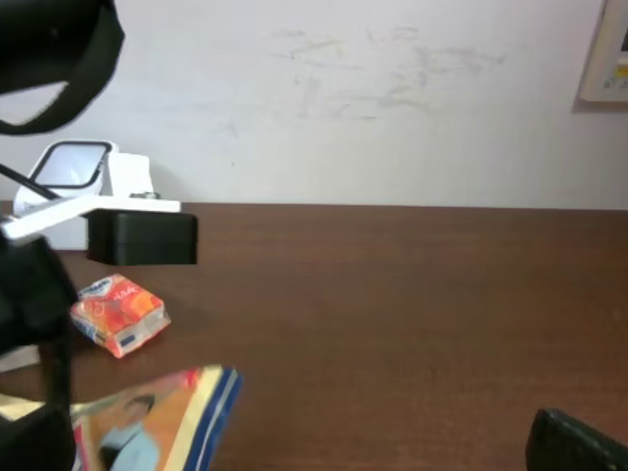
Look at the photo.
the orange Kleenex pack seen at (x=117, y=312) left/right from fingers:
14.4 centimetres left
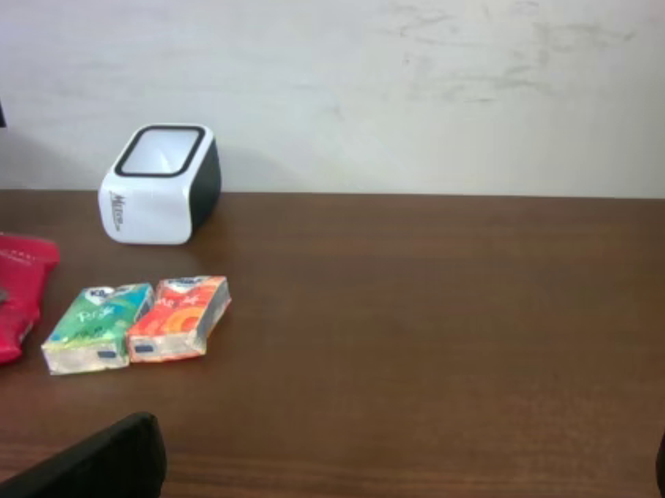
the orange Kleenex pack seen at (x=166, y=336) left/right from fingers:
16.7 centimetres left
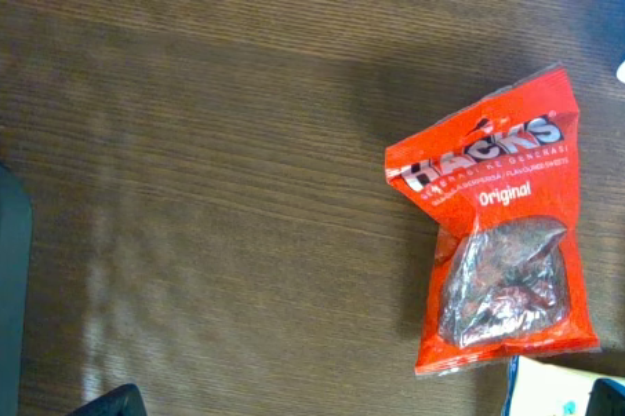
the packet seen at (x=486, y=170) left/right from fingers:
5.9 centimetres right
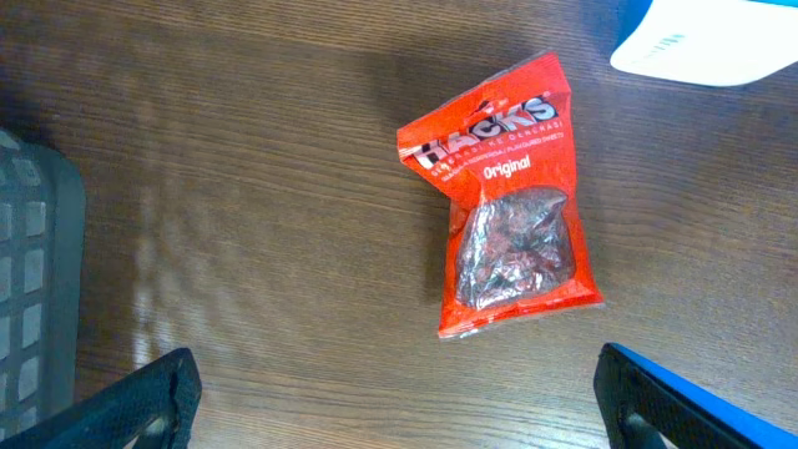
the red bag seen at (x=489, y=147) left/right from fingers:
5.0 centimetres right
